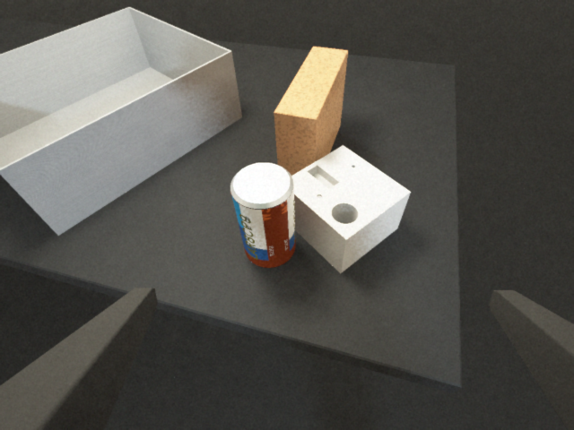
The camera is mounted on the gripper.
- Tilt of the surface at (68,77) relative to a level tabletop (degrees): 90°
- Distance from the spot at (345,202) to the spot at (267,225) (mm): 100 millimeters
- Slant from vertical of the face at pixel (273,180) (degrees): 90°
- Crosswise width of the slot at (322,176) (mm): 18 millimeters
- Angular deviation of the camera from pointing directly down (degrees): 39°
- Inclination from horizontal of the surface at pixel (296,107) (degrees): 0°
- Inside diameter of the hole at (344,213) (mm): 30 millimeters
